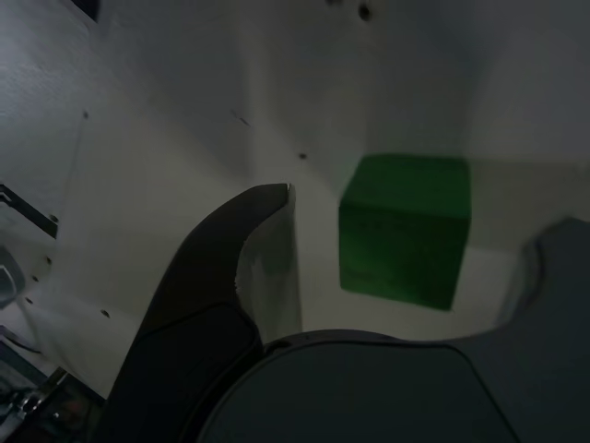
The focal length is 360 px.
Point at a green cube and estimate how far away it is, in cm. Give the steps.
Pixel: (406, 232)
Endpoints: (340, 212), (467, 238)
Apparent size = √((467 − 340)² + (238 − 212)²) = 130 px
Real size ≈ 3.7 cm
Distance from the camera = focal length × real size ÷ apparent size = 360 × 3.7 ÷ 130 = 10.2 cm
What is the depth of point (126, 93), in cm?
17.4
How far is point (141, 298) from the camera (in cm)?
28.3
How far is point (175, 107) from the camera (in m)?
0.168
